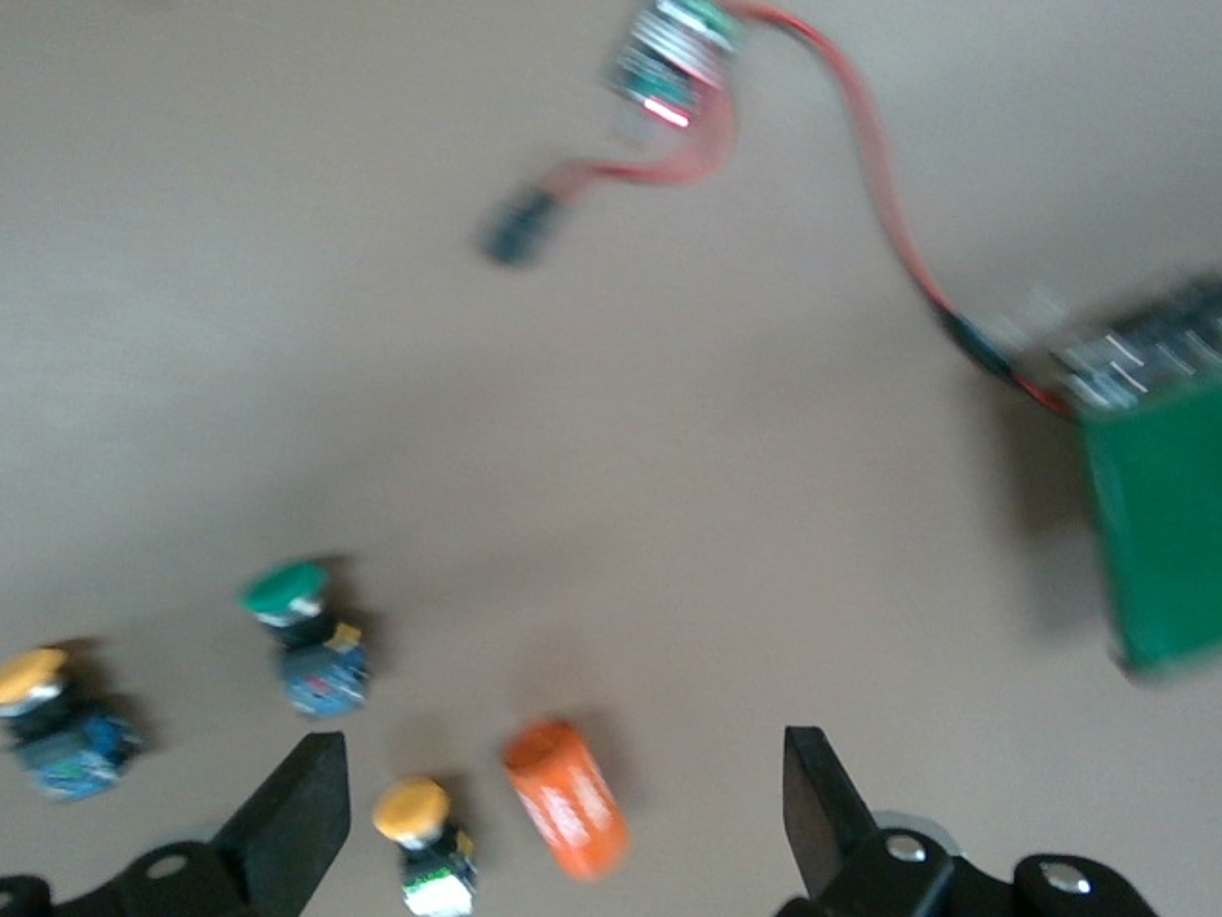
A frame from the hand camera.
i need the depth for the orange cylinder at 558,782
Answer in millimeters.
401 millimeters
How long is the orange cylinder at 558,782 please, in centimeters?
9.3 centimeters
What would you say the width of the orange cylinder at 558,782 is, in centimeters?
4.4 centimeters
